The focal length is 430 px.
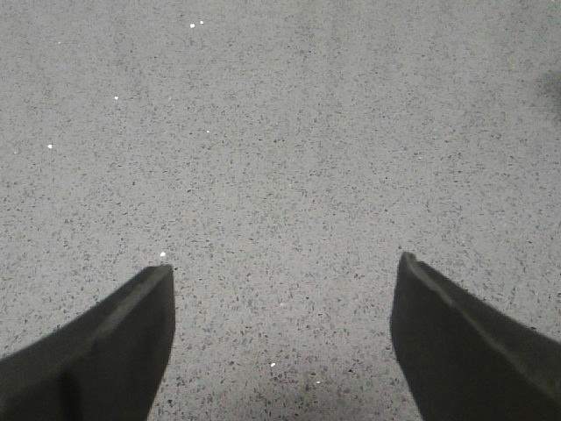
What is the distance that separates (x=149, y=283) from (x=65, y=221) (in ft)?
0.93

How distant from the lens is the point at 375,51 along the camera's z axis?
456 mm

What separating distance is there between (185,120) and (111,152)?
7.2cm

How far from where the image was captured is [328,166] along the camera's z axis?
36.8cm

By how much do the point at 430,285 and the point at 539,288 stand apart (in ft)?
0.83

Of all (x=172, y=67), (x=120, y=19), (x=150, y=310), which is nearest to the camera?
(x=150, y=310)

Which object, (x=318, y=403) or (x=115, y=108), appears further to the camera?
(x=115, y=108)

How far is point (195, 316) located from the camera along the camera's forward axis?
0.972 ft

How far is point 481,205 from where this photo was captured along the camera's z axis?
1.115 feet

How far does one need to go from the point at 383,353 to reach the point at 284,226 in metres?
0.11

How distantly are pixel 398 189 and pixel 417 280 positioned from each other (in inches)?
10.19

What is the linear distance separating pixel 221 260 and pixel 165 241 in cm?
4.8

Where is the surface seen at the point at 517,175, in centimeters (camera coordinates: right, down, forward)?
(19.4, -1.2, 35.6)

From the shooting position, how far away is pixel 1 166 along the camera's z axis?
0.38 metres

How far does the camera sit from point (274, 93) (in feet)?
1.39

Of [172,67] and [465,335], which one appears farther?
[172,67]

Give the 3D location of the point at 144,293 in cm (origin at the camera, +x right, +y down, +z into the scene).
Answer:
(-3.0, 2.3, 9.6)

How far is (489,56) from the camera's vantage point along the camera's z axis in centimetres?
44.4

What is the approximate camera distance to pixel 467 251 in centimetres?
31.7

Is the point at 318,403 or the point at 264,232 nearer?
the point at 318,403

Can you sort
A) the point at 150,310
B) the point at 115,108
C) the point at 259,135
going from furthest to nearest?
the point at 115,108
the point at 259,135
the point at 150,310

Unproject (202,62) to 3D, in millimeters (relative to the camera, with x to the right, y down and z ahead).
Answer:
(-83, -135, 456)

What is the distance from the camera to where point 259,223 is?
1.107ft
